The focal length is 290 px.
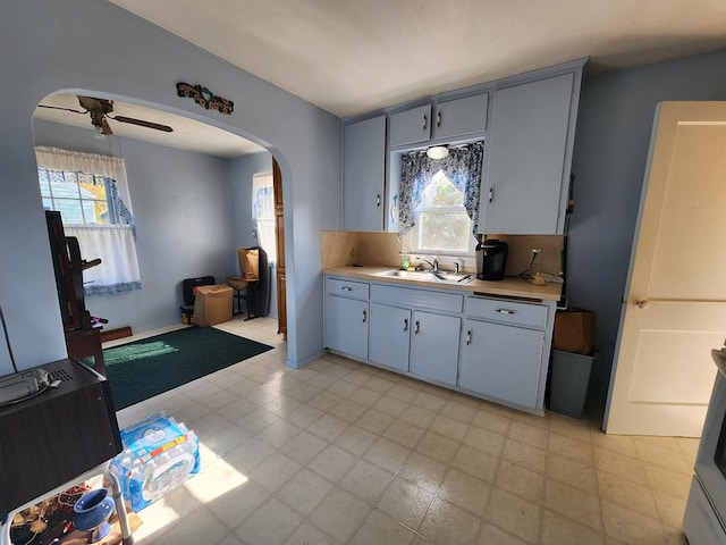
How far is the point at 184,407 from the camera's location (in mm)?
2188

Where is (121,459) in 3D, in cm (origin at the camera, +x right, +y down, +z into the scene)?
(-122, 95, 146)

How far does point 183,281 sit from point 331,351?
8.57 feet

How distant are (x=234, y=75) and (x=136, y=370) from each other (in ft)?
8.81

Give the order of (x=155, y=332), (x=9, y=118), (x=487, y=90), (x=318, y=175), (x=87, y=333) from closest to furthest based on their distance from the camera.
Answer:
(x=9, y=118) < (x=87, y=333) < (x=487, y=90) < (x=318, y=175) < (x=155, y=332)

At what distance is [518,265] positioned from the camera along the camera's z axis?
243 cm

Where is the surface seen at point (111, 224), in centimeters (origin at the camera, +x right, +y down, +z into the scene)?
(-296, -57, 340)

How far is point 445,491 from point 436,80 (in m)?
2.63

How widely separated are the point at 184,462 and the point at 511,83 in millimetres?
3135

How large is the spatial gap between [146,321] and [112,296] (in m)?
0.51

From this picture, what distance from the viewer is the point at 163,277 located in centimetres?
397

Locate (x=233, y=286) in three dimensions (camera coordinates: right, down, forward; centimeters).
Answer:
(-191, 21, 424)

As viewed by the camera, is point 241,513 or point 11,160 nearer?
point 11,160

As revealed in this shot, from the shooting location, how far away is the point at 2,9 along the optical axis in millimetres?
1104

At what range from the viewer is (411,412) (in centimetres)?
214

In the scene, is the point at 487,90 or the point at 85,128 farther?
the point at 85,128

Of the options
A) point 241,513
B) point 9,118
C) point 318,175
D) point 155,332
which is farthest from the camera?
point 155,332

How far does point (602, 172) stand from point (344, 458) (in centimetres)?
266

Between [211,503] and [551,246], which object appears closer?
[211,503]

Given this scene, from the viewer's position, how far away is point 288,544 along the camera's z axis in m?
1.24

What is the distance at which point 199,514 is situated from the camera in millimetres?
1375

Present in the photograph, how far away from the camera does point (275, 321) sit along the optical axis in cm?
421

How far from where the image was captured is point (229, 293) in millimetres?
4148
